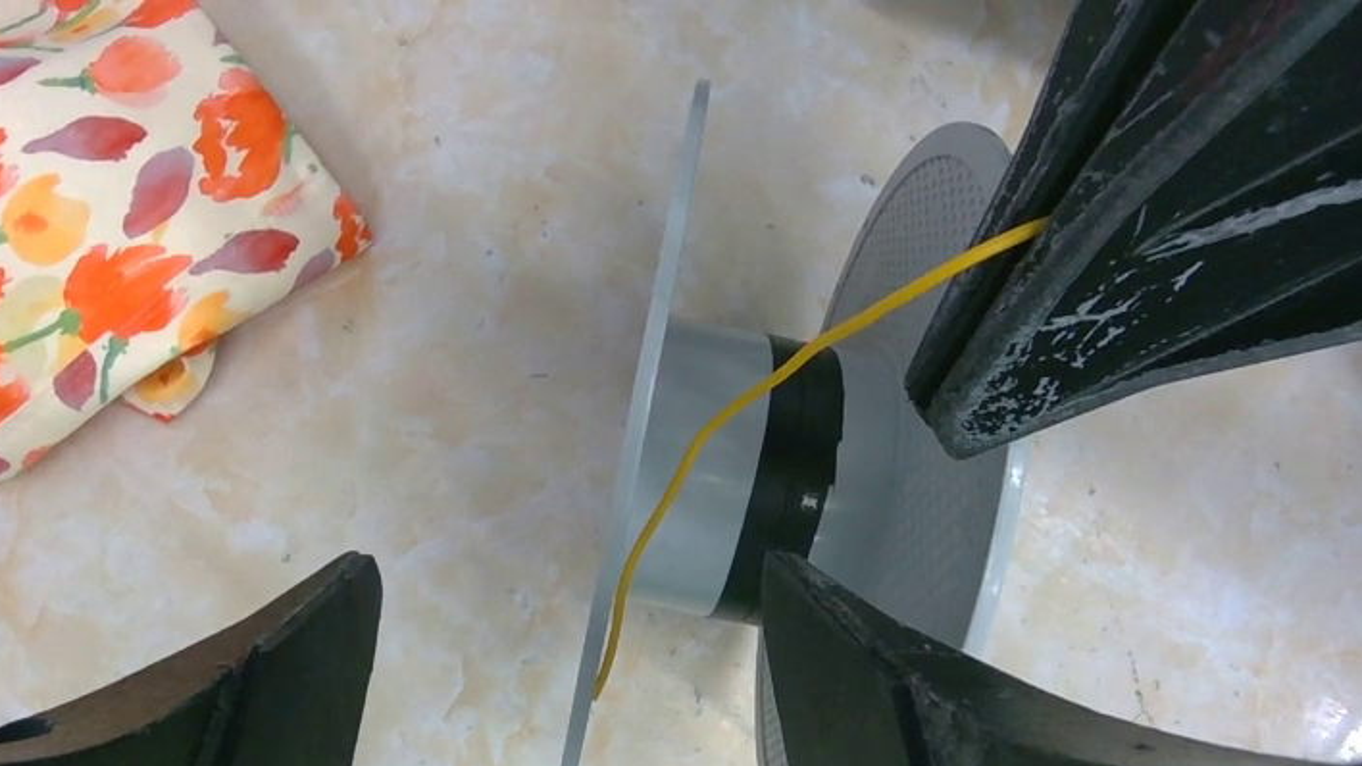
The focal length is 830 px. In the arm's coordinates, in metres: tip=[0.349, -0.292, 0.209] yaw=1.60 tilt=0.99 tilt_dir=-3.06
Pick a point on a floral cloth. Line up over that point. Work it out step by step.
Floral cloth: at (43, 197)
Going straight down, the gripper lands at: (610, 563)
Error right in the image ≈ -0.197 m
Error up in the image ≈ 0.129 m
Image right, in the arm's axes = (cos(yaw), sin(yaw)) = (cos(1.60), sin(1.60)) = (-0.029, 1.000)
Image up, in the arm's axes = (-sin(yaw), cos(yaw)) = (-1.000, -0.029)
Move = error right × image right + error up × image up = -0.197 × (-0.029, 1.000) + 0.129 × (-1.000, -0.029) = (-0.123, -0.201) m
Target = tip + move = (0.349, -0.292) + (-0.123, -0.201) = (0.226, -0.493) m
Distance to move = √((-0.123)² + (-0.201)²) = 0.236 m
Lined up before moving (within 0.02 m)? 0.236 ≥ 0.02, so no
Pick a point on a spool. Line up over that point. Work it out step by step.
Spool: at (824, 482)
Going straight down, the gripper lands at: (610, 563)
Error right in the image ≈ 0.057 m
Error up in the image ≈ 0.020 m
Image right, in the arm's axes = (cos(yaw), sin(yaw)) = (cos(1.60), sin(1.60)) = (-0.029, 1.000)
Image up, in the arm's axes = (-sin(yaw), cos(yaw)) = (-1.000, -0.029)
Move = error right × image right + error up × image up = 0.057 × (-0.029, 1.000) + 0.020 × (-1.000, -0.029) = (-0.022, 0.056) m
Target = tip + move = (0.349, -0.292) + (-0.022, 0.056) = (0.327, -0.236) m
Distance to move = √((-0.022)² + 0.056²) = 0.060 m
Lined up before moving (within 0.02 m)? 0.060 ≥ 0.02, so no
